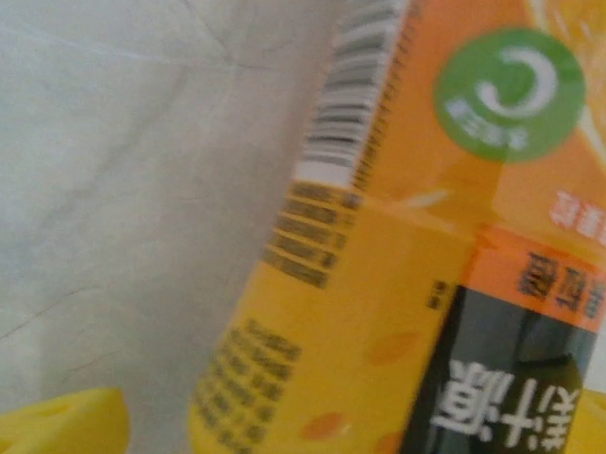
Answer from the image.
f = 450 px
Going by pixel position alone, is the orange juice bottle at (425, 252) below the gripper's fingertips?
No.
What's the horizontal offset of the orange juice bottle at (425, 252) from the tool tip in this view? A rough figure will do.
Close to 1 centimetre to the right.
